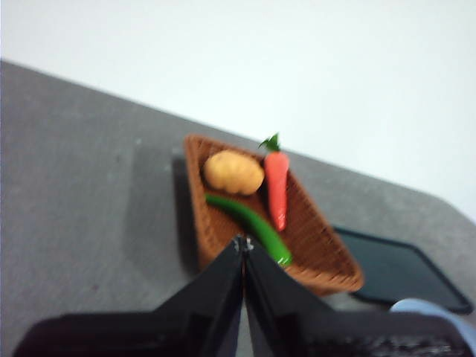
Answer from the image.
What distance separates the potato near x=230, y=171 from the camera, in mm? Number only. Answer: 487
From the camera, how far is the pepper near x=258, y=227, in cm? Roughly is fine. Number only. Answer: 42
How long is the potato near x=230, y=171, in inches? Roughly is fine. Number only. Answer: 3
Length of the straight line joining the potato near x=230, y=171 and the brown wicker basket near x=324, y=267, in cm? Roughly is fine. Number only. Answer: 18
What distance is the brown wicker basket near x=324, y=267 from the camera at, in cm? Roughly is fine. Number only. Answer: 41
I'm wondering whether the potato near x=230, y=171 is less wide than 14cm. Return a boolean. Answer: true
